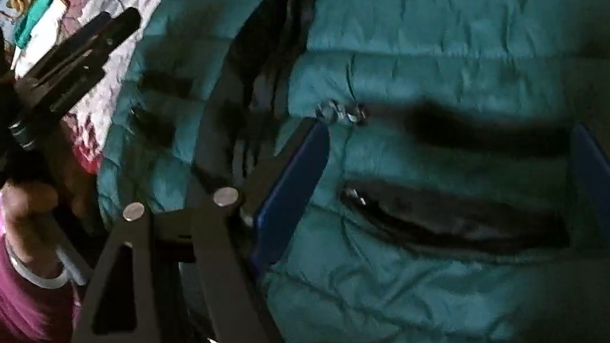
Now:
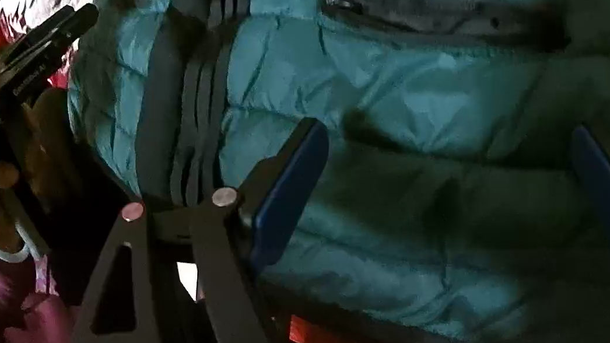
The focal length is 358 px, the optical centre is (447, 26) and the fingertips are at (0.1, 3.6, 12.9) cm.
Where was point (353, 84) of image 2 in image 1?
[378, 279]
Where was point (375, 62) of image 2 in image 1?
[395, 264]
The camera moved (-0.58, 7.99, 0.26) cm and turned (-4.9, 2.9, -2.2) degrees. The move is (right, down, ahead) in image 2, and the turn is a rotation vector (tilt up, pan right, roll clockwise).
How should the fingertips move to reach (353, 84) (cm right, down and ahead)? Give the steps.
Same point in image 1: (378, 279)
Lens distortion: too large to triangulate
Estimated depth ≈ 13.8 cm
Right of the camera ≈ -3.8 cm
Down from the camera ≈ 2.3 cm
From the fingertips = (right, down, depth) - fingertips = (-3.8, 2.3, 13.8) - (0.1, 3.6, 12.9) = (-3.9, -1.3, 0.9) cm
Between the fingers? maybe
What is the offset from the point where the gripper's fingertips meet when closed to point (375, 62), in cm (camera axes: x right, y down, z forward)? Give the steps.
Same point in image 1: (395, 264)
Lens distortion: too large to triangulate
Estimated depth ≈ 14.1 cm
Right of the camera = (x - centre x) * depth / focal length = (375 - 447) * 14.1 / 358 = -2.8 cm
Down from the camera = (y - centre y) * depth / focal length = (62 - 26) * 14.1 / 358 = 1.4 cm
From the fingertips = (right, down, depth) - fingertips = (-2.8, 1.4, 14.1) - (0.1, 3.6, 12.9) = (-2.9, -2.2, 1.2) cm
Between the fingers? no
